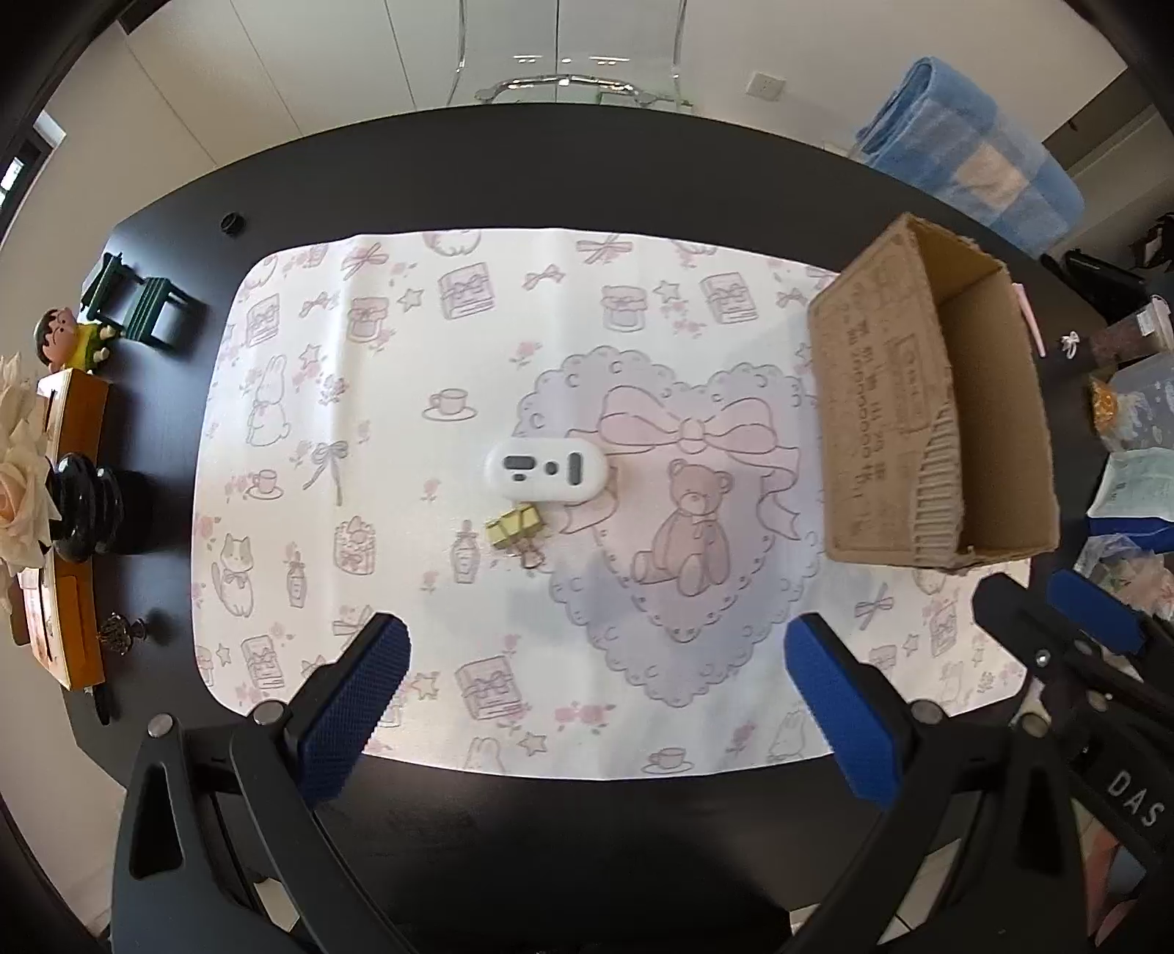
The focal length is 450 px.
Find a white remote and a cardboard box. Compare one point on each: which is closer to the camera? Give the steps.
White remote: at (523, 468), depth ~ 26.6 cm
Cardboard box: at (931, 405), depth ~ 17.9 cm
Comparison: 17.9 < 26.6
Closer to the camera: cardboard box
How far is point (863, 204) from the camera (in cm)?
32.9
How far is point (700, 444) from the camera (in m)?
0.29
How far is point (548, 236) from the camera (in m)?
0.30
